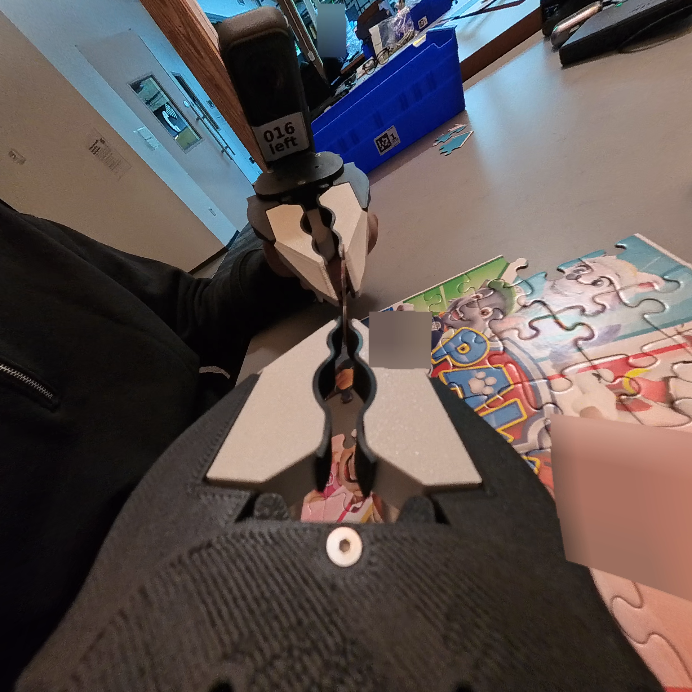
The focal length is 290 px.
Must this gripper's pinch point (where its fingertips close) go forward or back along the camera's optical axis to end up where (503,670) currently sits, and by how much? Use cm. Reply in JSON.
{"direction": "back", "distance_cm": 11.5}

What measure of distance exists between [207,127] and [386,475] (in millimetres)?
5792

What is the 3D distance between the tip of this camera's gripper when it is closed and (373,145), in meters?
0.51

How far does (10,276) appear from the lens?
0.900ft

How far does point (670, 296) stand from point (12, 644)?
475 millimetres

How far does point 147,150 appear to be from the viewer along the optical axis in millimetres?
3465

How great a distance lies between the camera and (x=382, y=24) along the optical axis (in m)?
1.41

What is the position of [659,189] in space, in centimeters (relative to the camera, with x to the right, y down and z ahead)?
(21.0, -10.5, 19.5)

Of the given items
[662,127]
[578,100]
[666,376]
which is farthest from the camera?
[578,100]

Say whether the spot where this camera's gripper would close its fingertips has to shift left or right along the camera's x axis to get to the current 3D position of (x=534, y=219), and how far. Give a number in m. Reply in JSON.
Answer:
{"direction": "right", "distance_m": 0.157}

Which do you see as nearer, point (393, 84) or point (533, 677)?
point (533, 677)

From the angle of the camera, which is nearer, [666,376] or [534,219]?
[666,376]

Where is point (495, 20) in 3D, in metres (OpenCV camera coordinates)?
(0.339, -0.739, 0.659)

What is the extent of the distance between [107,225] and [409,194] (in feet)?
15.31

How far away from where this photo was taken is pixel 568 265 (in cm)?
19.6

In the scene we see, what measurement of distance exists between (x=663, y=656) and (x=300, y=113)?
0.32 meters

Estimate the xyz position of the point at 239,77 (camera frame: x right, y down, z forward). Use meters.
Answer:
(-0.067, -0.169, 0.182)

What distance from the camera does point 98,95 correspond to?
312.5 centimetres

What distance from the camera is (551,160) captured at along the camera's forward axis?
0.907ft

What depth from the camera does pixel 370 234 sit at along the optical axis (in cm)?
23.4

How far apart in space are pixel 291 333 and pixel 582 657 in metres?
0.32

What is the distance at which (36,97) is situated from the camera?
9.537ft

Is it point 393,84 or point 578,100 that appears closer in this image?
point 578,100

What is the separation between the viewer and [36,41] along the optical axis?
275.3cm

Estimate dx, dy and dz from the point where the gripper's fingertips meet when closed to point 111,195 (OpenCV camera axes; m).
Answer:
(-2.820, -1.788, 3.334)

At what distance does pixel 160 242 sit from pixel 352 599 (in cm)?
478.9

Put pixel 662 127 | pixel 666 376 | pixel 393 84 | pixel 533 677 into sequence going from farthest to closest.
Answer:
1. pixel 393 84
2. pixel 662 127
3. pixel 666 376
4. pixel 533 677
